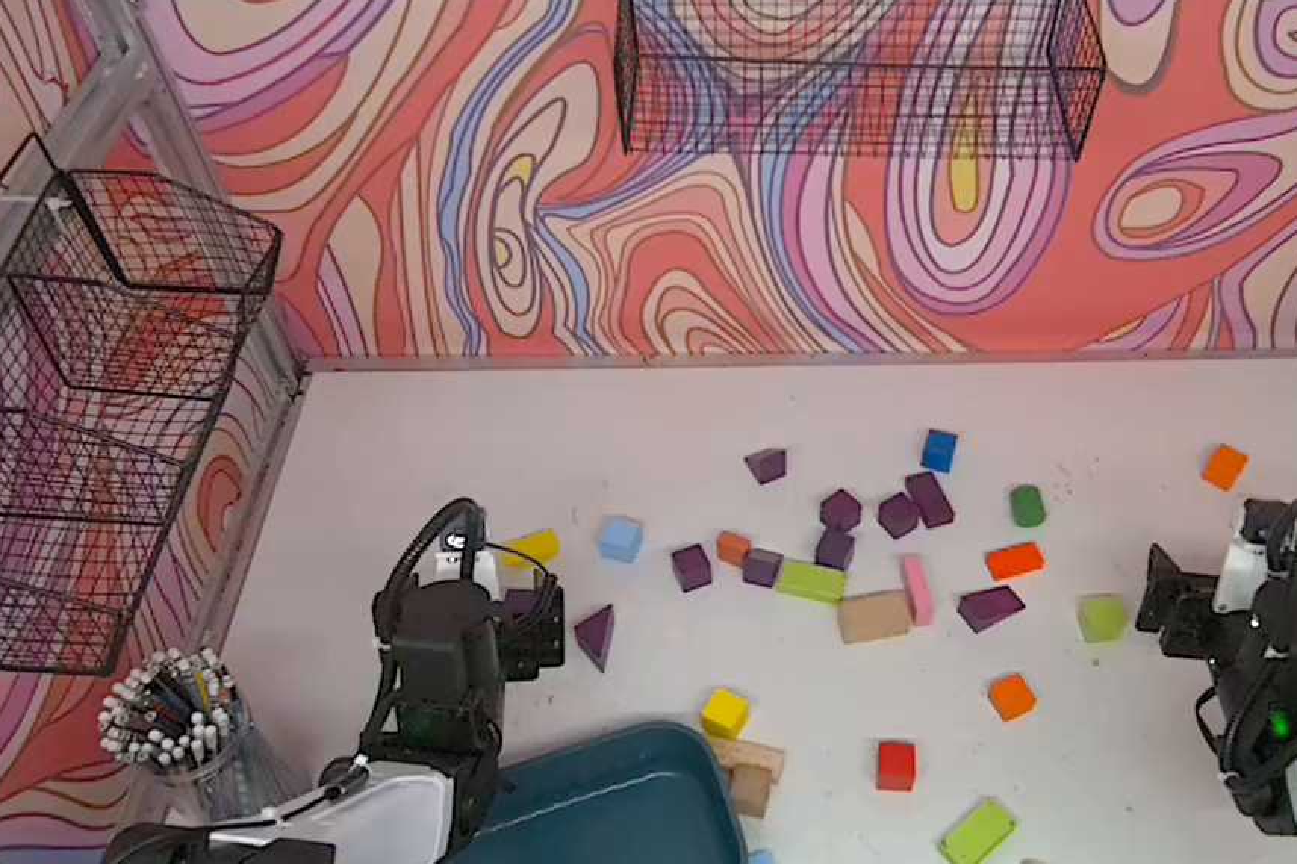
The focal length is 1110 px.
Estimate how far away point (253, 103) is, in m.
1.014
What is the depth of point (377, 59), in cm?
99.5
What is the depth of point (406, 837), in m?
0.616
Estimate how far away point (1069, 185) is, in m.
1.108
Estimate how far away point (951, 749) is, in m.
0.935
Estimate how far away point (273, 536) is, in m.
1.090
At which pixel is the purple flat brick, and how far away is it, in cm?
(981, 609), 101.8 cm
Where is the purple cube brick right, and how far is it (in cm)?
(933, 503), 109.6 cm
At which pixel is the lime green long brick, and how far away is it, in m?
(825, 584), 1.044 m
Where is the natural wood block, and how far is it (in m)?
(864, 618), 1.016 m
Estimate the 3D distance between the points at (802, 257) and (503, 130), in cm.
32.7
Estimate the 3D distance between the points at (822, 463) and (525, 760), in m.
0.424
